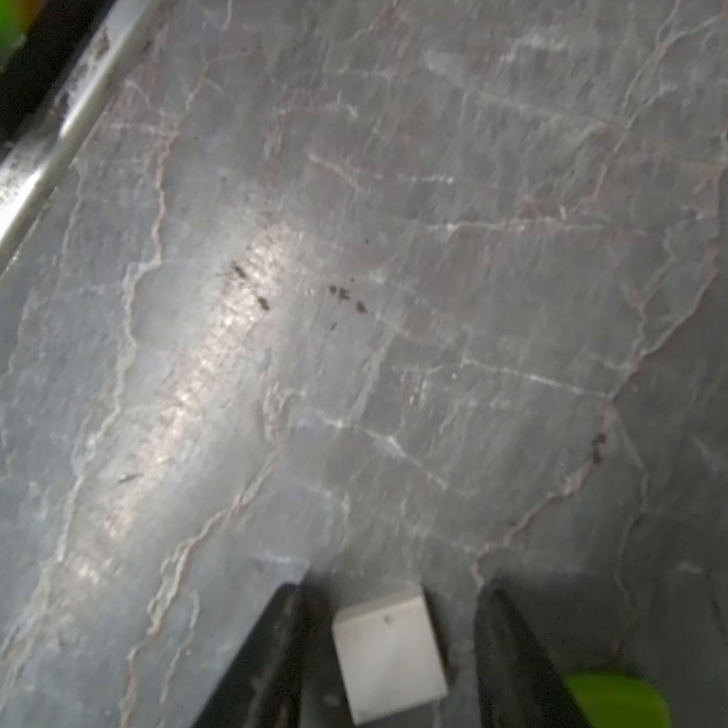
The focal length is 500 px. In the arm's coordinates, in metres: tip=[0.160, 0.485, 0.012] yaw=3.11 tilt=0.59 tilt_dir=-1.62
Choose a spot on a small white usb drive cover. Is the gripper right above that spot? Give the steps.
Small white usb drive cover: at (387, 650)
Going straight down, the gripper lands at: (398, 610)
Error right in the picture ≈ -0.002 m
Error up in the picture ≈ -0.007 m
Picture right, in the arm's axes = (cos(yaw), sin(yaw)) = (cos(3.11), sin(3.11)) = (-1.000, 0.032)
Picture up, in the arm's axes = (-sin(yaw), cos(yaw)) = (-0.032, -1.000)
Move = error right × picture right + error up × picture up = -0.002 × (-1.000, 0.032) + (-0.007) × (-0.032, -1.000) = (0.002, 0.007) m
New position = tip + move = (0.160, 0.485) + (0.002, 0.007) = (0.162, 0.492) m
Distance to move = √(0.002² + 0.007²) = 0.007 m
Lined up (within 0.02 m)? 0.007 < 0.02, so yes
